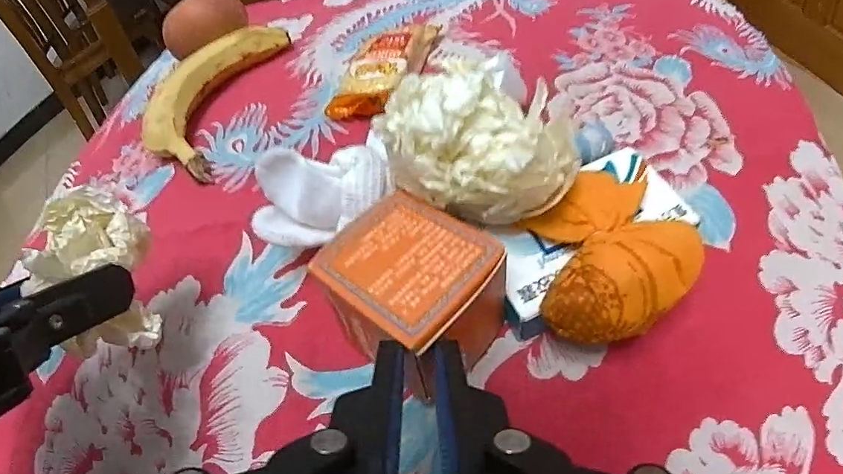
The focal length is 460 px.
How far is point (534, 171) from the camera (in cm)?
13.9
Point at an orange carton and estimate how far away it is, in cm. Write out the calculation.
Pixel: (406, 273)
Endpoints: (380, 341), (445, 212)
Apparent size = sqrt((445 - 380)^2 + (341 - 212)^2) = 144 px
Actual size: about 4.6 cm
Depth = focal length * actual size / apparent size = 460 * 4.6 / 144 = 14.7 cm
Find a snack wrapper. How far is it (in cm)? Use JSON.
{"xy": [376, 72], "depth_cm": 25.6}
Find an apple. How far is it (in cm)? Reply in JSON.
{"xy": [205, 20], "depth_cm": 31.2}
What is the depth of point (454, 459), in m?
0.078
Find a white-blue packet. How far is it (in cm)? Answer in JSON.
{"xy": [667, 199], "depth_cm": 16.8}
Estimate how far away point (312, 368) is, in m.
0.172
